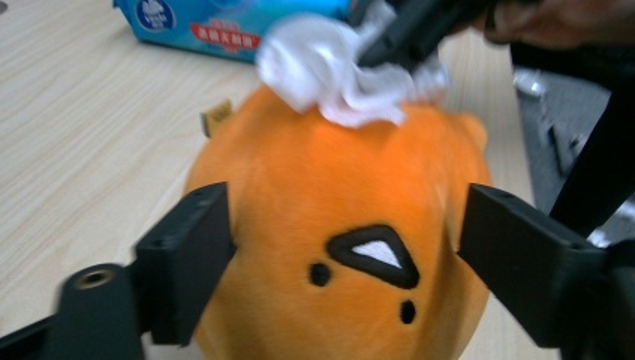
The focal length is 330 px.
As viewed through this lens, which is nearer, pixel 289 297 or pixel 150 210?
pixel 289 297

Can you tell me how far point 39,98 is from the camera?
24.3cm

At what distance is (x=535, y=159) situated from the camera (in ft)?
3.86

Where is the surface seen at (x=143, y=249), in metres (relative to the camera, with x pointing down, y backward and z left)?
(0.013, -0.059, 0.032)

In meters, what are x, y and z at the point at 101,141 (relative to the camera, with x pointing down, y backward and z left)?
(-0.026, -0.221, 0.148)

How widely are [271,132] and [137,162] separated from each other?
144 mm

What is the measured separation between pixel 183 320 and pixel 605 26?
246 mm

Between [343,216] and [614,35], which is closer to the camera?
[343,216]

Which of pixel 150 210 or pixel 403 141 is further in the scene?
pixel 150 210

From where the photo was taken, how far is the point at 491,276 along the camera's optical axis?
8.2cm

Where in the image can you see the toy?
[337,203]

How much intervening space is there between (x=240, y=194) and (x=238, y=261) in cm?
2.0

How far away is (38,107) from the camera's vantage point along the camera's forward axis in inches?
9.31

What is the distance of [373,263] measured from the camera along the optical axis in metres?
0.08

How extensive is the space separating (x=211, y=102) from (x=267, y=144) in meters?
0.17

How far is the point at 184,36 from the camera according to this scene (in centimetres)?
27.9

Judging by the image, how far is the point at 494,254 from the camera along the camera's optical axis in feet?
0.27

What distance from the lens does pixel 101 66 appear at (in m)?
0.27
